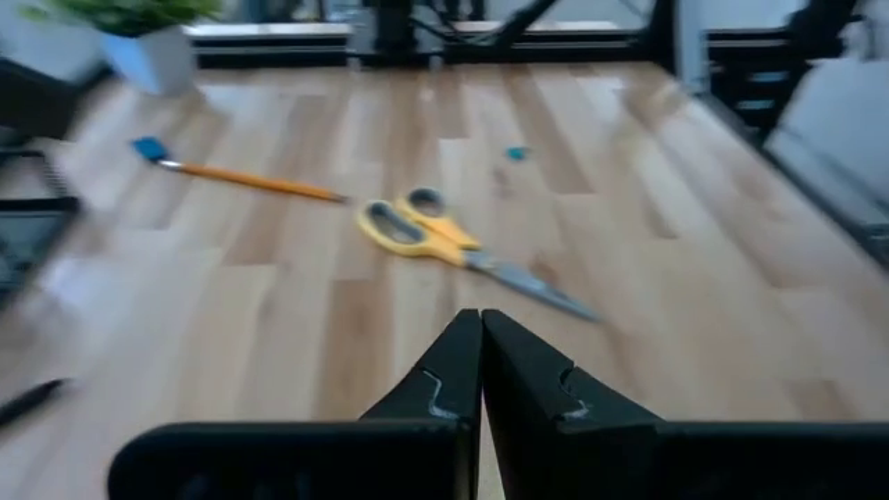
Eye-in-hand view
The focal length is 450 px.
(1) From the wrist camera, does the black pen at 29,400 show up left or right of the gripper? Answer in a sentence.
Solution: Horizontally, the black pen at 29,400 is offset from the gripper to the left.
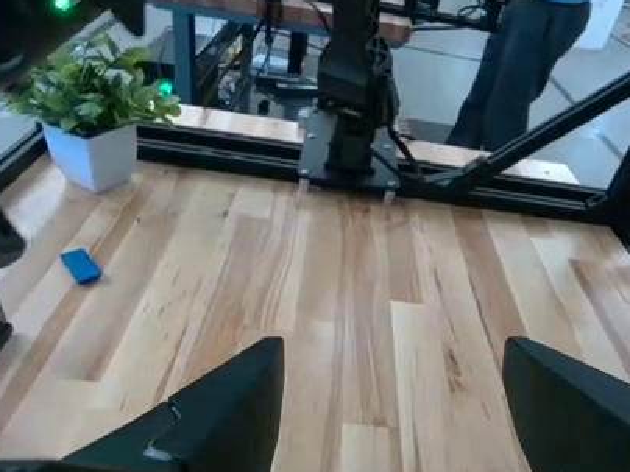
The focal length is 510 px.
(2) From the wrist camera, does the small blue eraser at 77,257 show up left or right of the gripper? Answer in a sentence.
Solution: Horizontally, the small blue eraser at 77,257 is offset from the gripper to the left.
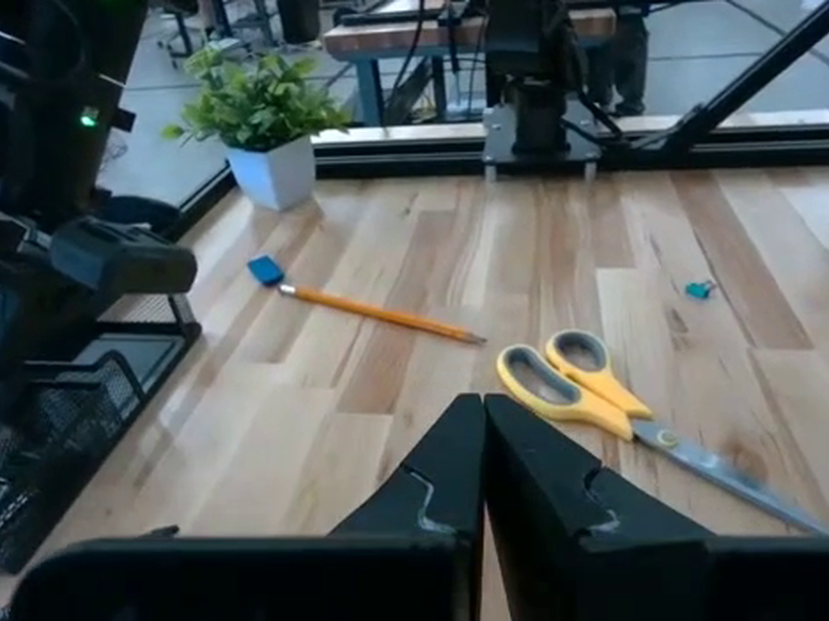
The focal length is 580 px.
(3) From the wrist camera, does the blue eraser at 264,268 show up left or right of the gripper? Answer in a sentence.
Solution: Horizontally, the blue eraser at 264,268 is offset from the gripper to the left.
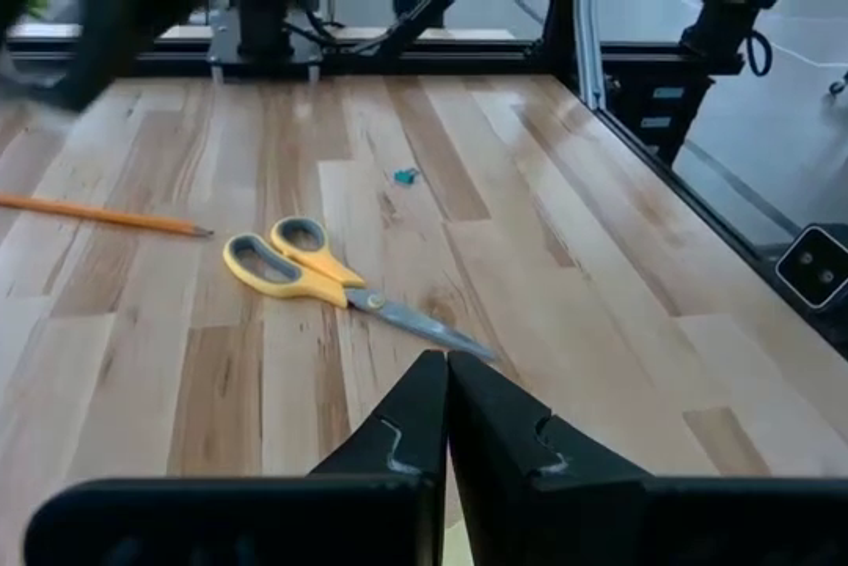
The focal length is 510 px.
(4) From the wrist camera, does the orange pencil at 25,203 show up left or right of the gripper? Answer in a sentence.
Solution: Horizontally, the orange pencil at 25,203 is offset from the gripper to the left.
